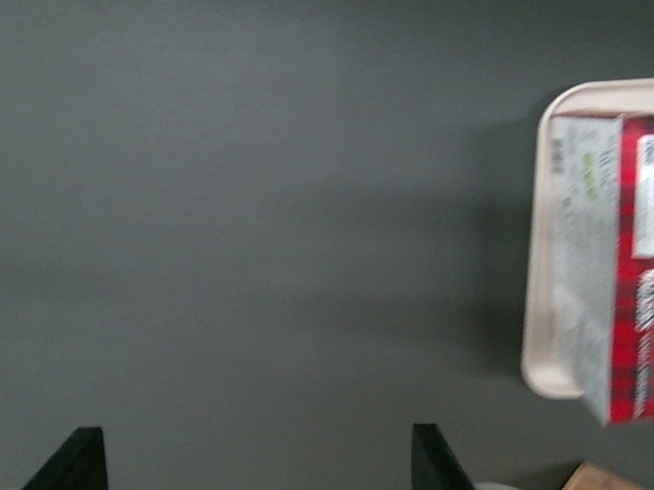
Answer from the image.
the box near (x=622, y=267) to the spot at (x=608, y=440) dist (millimetres)	237
the box near (x=622, y=267) observed depth (millimetres)	349
the spot at (x=370, y=101) camera depth (millimetres)	424
